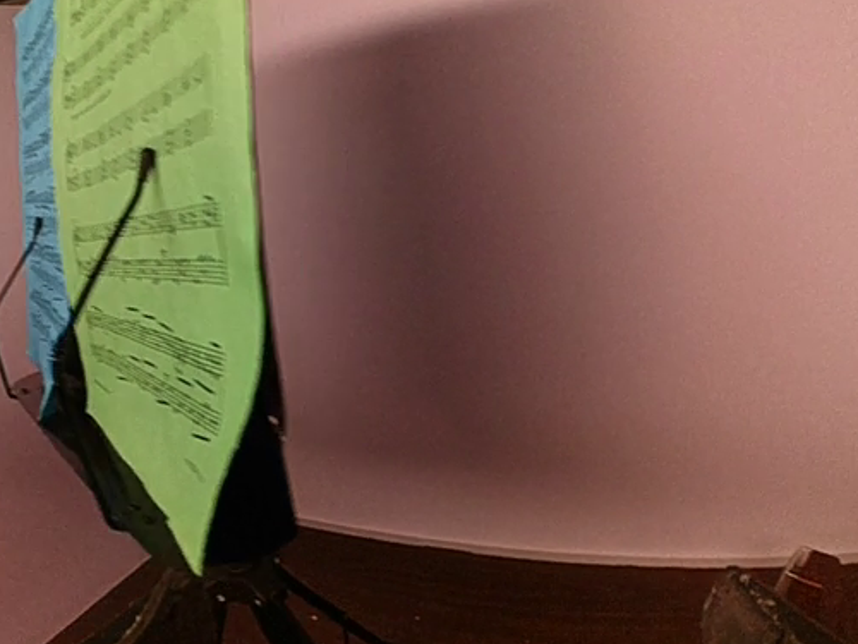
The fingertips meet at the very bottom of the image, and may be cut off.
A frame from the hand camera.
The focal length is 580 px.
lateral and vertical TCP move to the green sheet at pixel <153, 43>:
Left: 10.2 cm, up: 10.0 cm.
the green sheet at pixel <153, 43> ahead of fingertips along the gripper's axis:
12.6 cm.
